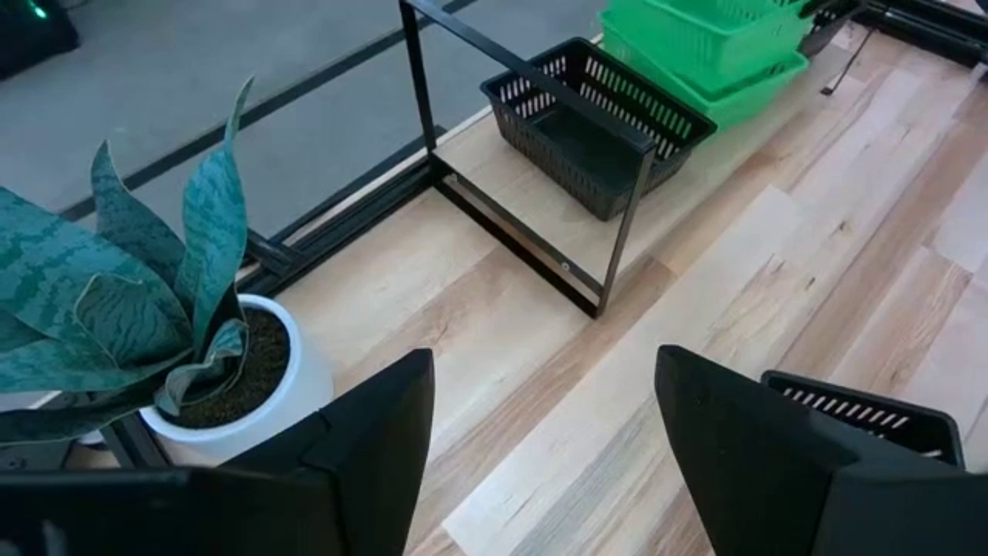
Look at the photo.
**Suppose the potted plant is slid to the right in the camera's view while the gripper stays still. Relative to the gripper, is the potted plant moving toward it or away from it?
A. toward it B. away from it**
A.

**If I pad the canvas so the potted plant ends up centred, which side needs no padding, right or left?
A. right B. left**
A.

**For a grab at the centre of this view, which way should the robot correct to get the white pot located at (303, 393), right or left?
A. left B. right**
A.

